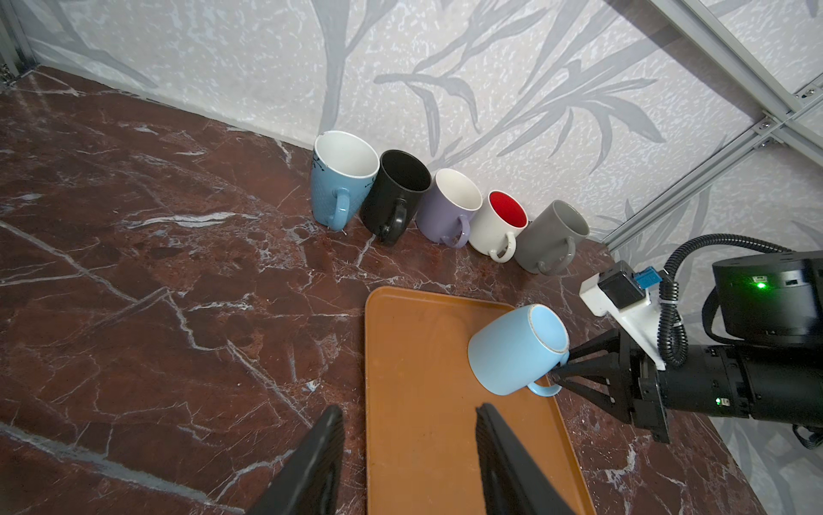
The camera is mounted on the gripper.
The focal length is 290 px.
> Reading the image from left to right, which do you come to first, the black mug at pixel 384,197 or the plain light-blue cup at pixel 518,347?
the black mug
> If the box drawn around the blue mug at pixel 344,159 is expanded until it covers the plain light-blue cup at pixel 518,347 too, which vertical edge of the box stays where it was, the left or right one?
left
